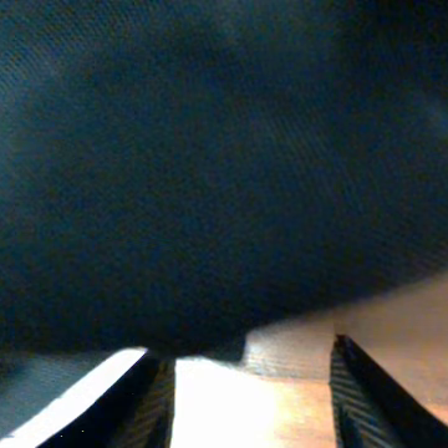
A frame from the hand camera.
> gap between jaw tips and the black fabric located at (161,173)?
0.052m
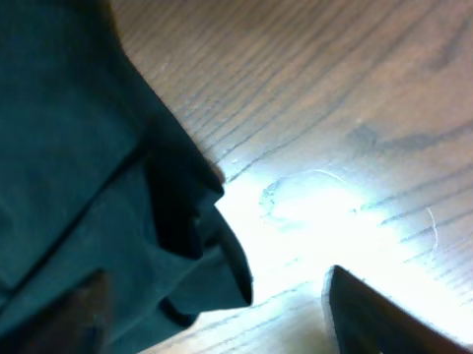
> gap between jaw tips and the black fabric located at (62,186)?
0.147m
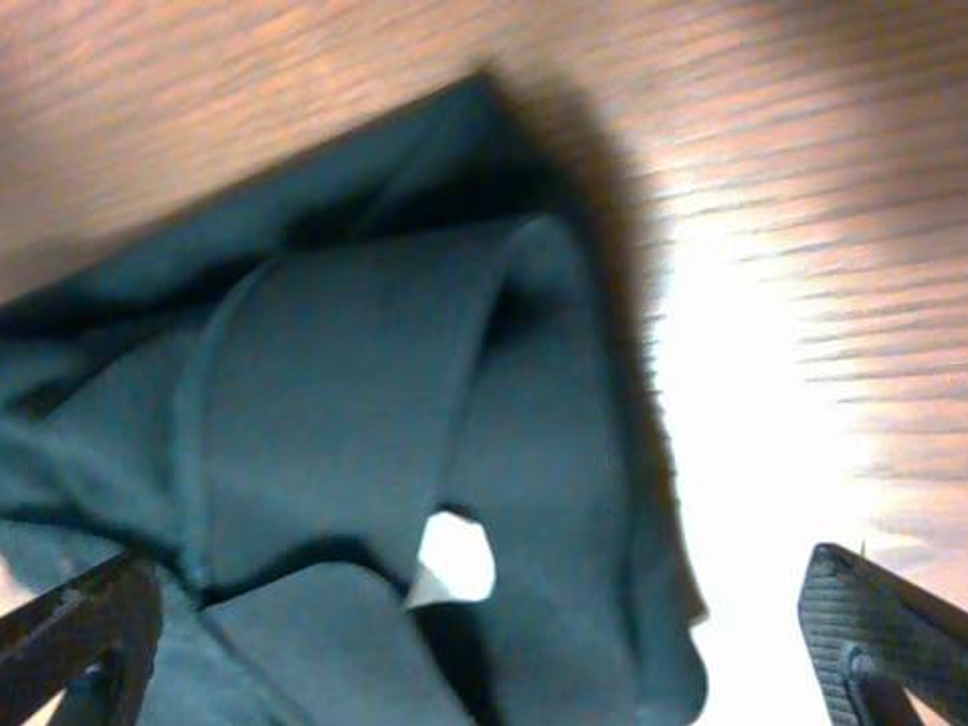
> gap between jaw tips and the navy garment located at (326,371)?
0.068m
